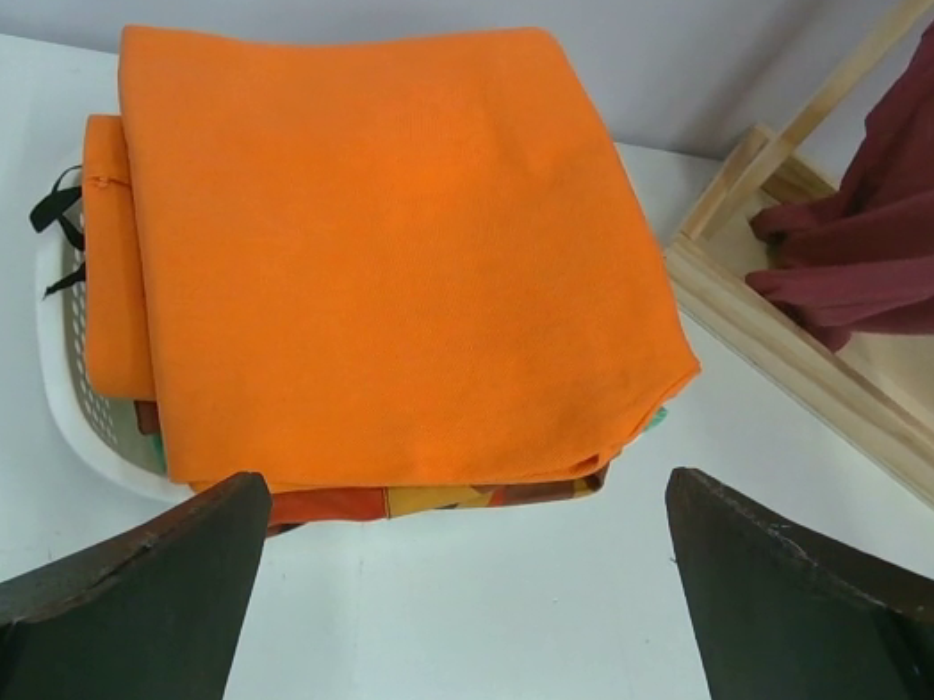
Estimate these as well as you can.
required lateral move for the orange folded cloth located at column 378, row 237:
left
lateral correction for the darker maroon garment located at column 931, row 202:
right
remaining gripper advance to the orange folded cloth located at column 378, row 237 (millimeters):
201
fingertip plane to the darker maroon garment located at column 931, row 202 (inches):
11.8
